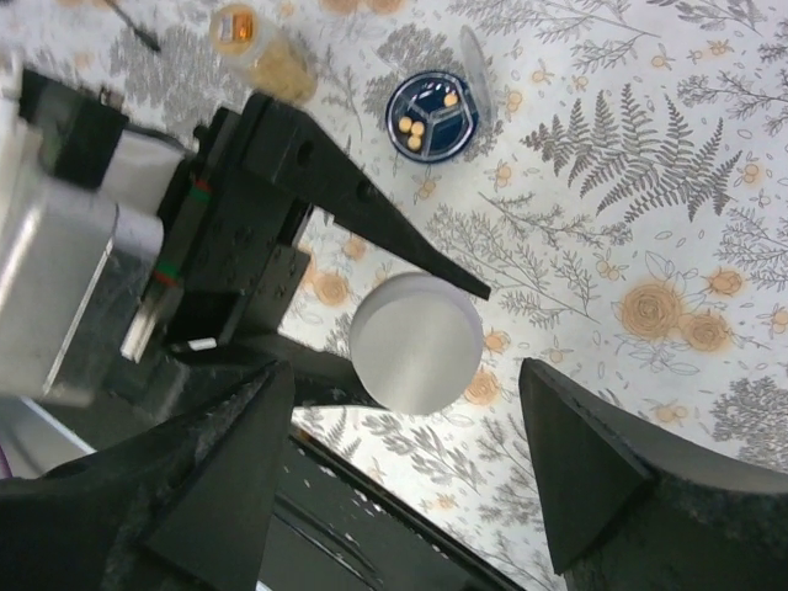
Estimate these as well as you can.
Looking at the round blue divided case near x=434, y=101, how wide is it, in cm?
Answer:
7.1
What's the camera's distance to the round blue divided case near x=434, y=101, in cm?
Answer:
42.3
